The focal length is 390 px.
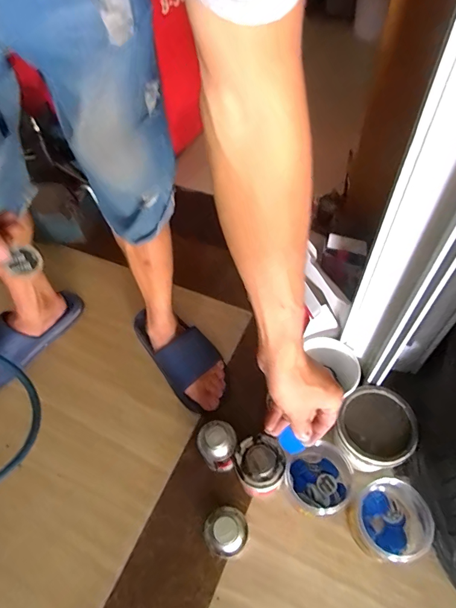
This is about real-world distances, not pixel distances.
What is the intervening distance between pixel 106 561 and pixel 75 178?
871 millimetres

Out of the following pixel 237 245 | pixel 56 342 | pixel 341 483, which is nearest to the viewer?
pixel 237 245

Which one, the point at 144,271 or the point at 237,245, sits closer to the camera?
the point at 237,245

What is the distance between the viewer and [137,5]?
1.329 ft

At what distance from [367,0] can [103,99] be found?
1.872 feet

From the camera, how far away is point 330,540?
0.657 meters

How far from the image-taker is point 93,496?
2.378 feet

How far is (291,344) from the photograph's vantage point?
1.275 feet

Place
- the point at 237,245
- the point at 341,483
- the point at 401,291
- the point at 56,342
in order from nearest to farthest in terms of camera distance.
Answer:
the point at 237,245, the point at 401,291, the point at 341,483, the point at 56,342

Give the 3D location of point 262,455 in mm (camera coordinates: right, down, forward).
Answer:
(56, 244, 629)

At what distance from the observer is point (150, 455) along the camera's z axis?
2.484 feet

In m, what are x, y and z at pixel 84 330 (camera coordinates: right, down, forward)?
(-0.349, 0.065, 0.948)

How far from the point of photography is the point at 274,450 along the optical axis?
0.642 meters

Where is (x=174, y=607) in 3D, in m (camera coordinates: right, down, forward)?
(-0.085, 0.477, 0.613)

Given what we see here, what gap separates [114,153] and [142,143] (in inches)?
1.62

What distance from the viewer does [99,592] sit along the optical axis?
0.641 metres

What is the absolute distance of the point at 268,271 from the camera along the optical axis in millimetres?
351

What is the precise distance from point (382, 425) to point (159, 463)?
41.4 centimetres

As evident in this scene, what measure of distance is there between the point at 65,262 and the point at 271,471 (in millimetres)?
742

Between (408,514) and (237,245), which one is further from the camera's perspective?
(408,514)

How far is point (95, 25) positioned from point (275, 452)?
2.031 ft

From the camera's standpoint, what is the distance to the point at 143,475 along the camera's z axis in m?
0.739

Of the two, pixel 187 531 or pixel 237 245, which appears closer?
pixel 237 245
